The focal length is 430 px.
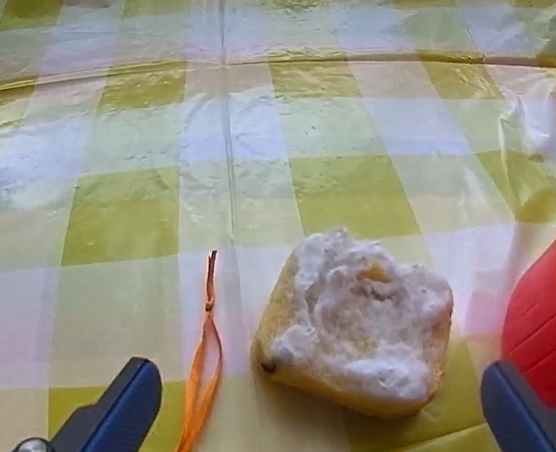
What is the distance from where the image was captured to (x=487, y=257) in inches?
7.39

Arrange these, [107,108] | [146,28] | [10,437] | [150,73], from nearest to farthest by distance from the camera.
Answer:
1. [10,437]
2. [107,108]
3. [150,73]
4. [146,28]

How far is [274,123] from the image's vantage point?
24.0cm

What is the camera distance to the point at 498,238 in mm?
195

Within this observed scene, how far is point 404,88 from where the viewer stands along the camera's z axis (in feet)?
0.89

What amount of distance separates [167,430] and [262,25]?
0.28 meters

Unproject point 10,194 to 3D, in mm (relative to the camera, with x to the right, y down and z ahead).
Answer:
(-147, -18, 201)

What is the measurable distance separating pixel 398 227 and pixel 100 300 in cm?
13.8

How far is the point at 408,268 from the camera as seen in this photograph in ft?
0.49

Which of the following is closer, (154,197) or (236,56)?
(154,197)

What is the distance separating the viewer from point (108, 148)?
22.3 cm

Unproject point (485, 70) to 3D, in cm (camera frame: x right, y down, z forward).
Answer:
(15.8, -12.3, 29.1)

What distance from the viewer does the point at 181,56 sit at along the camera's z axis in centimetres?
28.0

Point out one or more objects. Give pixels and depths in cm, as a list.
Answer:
- round table (245, 104): 25.0 cm
- yellow sponge (357, 342): 13.2 cm

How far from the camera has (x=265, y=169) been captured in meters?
0.22

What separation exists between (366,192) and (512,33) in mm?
239

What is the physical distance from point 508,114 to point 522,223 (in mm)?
103

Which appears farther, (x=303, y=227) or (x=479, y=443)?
(x=303, y=227)
